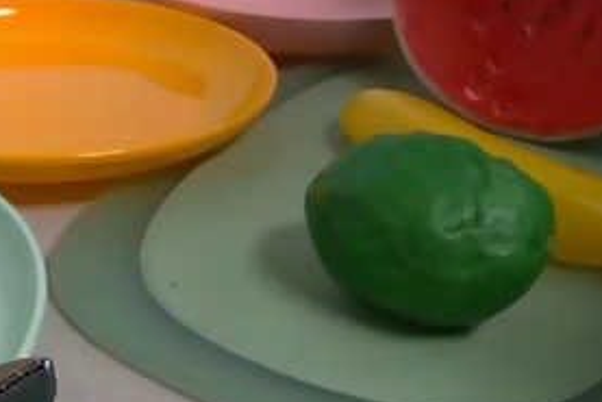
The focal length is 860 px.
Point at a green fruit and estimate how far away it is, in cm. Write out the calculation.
Location: (435, 231)
Edges: (320, 174), (533, 281)
Size in pixels = sqrt((533 - 320)**2 + (281 - 174)**2) = 238 px
Real size ~ 6.6 cm
Depth = focal length * real size / size in pixels = 860 * 6.6 / 238 = 23.8 cm
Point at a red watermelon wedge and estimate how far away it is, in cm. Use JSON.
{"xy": [546, 42], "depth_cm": 36.3}
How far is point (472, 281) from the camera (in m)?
0.223
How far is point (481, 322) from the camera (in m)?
0.239
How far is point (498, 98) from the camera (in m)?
0.378
